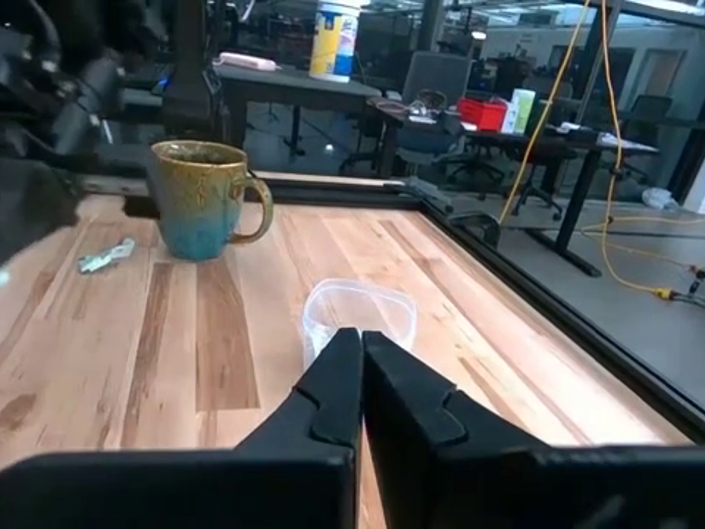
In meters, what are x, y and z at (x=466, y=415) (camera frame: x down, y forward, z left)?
(0.021, 0.067, -0.016)

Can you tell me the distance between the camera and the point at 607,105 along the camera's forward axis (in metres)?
3.62

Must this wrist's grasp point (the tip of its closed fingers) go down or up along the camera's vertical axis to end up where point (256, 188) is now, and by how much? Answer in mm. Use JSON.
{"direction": "up", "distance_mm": 96}

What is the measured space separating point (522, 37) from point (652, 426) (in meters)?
3.95

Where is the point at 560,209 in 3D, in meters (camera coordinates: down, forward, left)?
(-0.432, 3.834, -1.626)

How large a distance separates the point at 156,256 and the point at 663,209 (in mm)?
5149

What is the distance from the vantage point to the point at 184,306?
1.402 feet

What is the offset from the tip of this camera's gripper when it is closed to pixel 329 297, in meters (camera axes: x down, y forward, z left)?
(0.009, 0.287, 0.023)

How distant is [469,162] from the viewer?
3.74 metres

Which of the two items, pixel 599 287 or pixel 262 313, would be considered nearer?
pixel 262 313

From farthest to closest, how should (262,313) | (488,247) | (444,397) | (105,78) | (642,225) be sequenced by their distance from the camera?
(642,225) > (488,247) > (262,313) > (105,78) > (444,397)

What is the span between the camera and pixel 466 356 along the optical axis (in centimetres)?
43.2

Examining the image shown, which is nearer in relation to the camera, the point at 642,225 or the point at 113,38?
the point at 113,38

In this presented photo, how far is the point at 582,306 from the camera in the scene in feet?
8.53

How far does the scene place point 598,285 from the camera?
9.492 feet

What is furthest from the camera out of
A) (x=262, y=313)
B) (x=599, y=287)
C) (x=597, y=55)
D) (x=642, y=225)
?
(x=642, y=225)

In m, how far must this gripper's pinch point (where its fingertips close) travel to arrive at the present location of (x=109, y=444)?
0.24

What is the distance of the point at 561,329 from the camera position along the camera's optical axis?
0.51m

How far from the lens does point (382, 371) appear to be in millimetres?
82

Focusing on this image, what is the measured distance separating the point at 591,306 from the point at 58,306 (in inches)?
106.68

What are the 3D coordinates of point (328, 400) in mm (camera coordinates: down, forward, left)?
(20, 70, 4)

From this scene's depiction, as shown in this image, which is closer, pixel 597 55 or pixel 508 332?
pixel 508 332

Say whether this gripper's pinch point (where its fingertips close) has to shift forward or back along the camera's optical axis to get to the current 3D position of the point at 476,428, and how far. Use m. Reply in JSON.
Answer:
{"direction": "back", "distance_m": 0.047}

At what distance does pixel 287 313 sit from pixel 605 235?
12.800 ft

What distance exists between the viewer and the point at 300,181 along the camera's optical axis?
815 mm

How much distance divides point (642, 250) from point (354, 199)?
11.697 ft

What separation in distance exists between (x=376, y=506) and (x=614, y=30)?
4676mm
